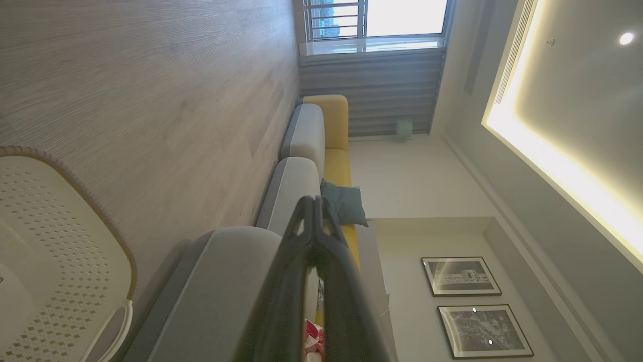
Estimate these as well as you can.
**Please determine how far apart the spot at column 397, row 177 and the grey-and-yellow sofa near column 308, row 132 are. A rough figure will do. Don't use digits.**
Five feet.

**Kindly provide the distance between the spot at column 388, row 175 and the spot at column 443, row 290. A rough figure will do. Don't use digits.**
Five feet.

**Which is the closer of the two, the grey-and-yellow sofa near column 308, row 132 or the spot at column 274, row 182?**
The spot at column 274, row 182.

